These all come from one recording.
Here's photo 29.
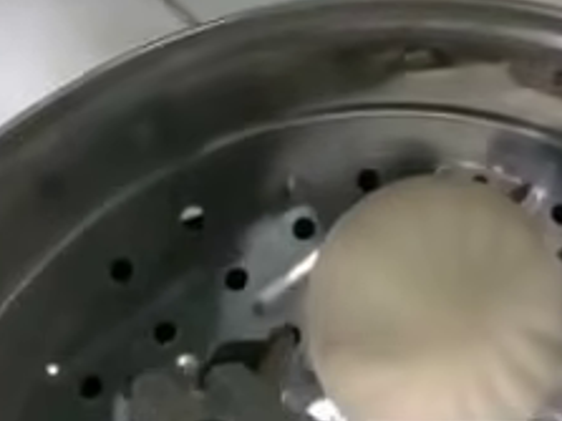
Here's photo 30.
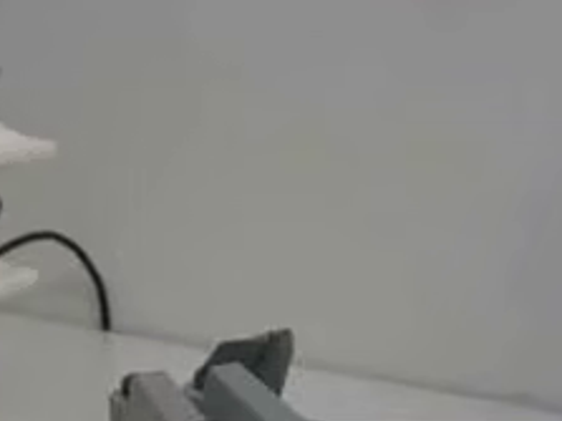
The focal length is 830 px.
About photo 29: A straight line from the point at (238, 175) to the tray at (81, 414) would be 9.0cm long.
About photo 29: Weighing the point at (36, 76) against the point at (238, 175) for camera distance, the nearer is the point at (238, 175).
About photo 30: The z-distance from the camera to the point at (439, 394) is 59.3cm.
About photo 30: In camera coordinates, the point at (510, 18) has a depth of 54.0cm.
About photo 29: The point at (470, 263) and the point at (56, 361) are 13.2cm apart.
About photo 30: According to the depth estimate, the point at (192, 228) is 67.6cm from the camera.
